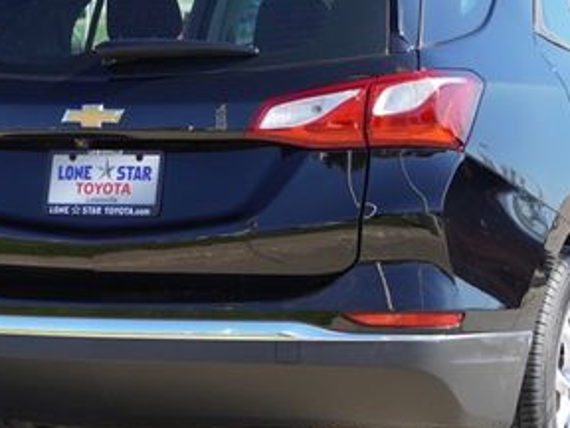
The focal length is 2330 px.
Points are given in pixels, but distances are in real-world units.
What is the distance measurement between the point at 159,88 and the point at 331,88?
0.47 metres

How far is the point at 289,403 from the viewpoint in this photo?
19.4 feet

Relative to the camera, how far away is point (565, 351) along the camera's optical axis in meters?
6.44

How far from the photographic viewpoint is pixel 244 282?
233 inches

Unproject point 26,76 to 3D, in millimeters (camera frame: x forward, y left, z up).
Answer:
(6278, 693, 369)

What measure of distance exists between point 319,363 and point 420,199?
0.48m

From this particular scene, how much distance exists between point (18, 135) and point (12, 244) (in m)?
0.29

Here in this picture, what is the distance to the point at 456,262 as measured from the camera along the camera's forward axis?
5.90 metres

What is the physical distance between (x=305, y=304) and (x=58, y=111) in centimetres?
86

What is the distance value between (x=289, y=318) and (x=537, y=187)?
2.65ft

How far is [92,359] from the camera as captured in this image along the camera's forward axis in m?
5.97

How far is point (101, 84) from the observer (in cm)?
614

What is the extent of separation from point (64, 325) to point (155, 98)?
63cm

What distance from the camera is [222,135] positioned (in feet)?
19.5

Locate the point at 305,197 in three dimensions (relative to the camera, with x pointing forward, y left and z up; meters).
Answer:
(5.86, -0.05, 0.04)

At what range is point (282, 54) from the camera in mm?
6022

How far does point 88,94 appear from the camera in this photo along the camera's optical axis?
6.13 metres

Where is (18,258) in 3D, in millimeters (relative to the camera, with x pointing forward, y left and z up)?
(6138, 698, -117)
